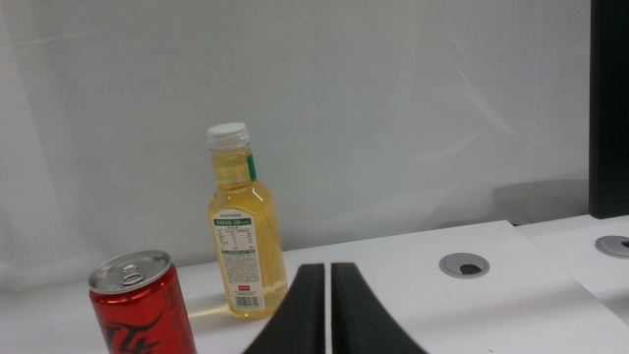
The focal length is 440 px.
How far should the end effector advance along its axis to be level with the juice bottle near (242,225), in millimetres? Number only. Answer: 291
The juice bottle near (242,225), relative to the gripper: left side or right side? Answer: left
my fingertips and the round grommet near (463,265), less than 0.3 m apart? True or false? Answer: False
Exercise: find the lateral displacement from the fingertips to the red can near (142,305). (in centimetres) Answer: left: 12.4
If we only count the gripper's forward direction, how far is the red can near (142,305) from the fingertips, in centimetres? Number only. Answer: 15.8
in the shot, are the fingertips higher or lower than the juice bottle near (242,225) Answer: Lower
